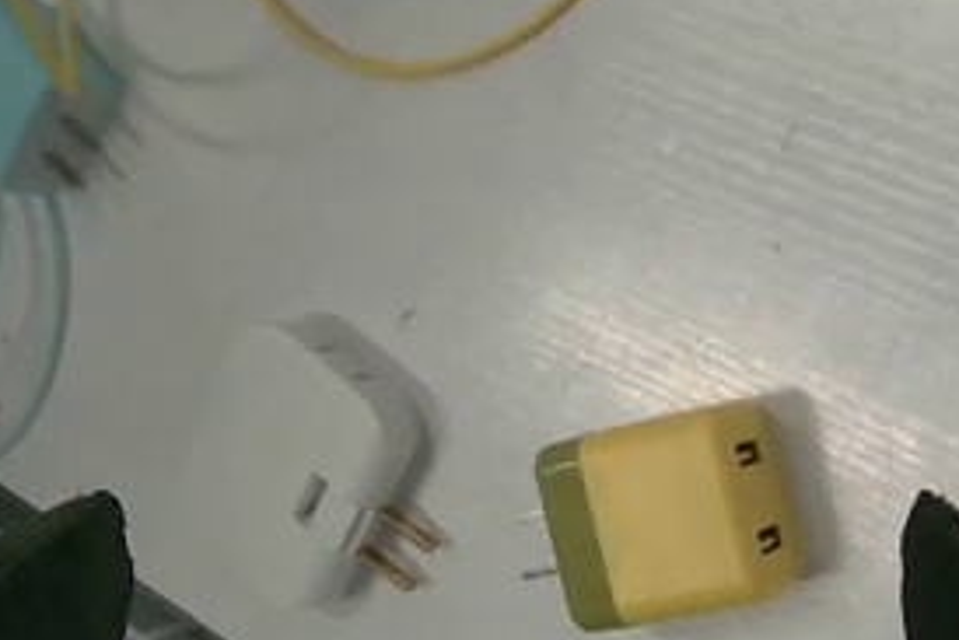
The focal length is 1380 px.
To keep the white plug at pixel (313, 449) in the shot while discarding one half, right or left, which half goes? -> Right.
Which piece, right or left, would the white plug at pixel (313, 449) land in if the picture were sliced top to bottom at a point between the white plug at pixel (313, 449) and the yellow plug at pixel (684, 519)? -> Left.
